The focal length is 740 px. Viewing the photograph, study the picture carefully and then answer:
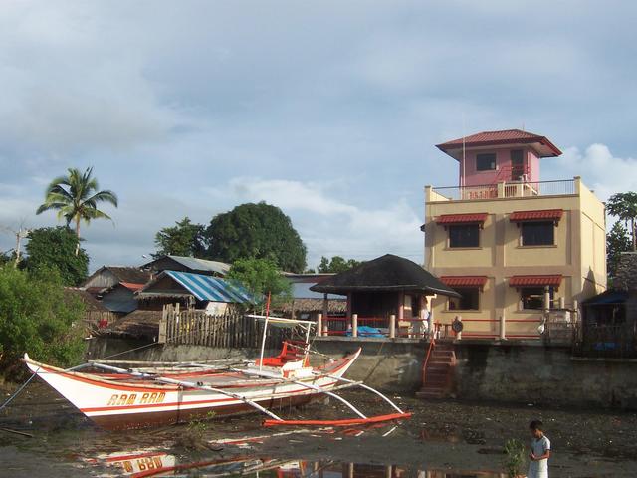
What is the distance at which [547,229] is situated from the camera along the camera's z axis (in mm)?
31531

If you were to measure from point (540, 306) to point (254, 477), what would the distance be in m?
21.6

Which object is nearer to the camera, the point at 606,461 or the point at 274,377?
the point at 606,461

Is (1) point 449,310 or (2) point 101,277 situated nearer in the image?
(1) point 449,310

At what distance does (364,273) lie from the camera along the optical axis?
29078 mm

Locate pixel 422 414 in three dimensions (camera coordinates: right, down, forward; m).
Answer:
(2.85, 4.82, 20.44)

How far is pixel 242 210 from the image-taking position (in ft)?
192

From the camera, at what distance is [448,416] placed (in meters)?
20.1

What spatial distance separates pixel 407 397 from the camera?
2394cm

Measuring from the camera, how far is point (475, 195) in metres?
34.0

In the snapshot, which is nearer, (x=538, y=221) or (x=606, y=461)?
(x=606, y=461)

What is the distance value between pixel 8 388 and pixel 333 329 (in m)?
12.3

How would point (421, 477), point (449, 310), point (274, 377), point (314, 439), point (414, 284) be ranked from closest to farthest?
point (421, 477) < point (314, 439) < point (274, 377) < point (414, 284) < point (449, 310)

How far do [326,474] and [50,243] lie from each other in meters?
36.4

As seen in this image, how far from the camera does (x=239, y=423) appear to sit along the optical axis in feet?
60.9

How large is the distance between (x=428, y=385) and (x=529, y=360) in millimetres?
3275

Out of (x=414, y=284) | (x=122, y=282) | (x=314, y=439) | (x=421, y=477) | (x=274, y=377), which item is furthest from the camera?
(x=122, y=282)

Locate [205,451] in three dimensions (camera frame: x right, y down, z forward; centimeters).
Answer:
(-219, 413, 1447)

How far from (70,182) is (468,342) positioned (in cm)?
3474

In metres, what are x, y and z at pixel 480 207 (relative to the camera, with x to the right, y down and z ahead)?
(7.13, -1.38, 32.81)

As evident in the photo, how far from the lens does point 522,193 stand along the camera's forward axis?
32844mm

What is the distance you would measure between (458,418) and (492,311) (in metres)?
12.7

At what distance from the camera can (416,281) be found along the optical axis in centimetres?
2759
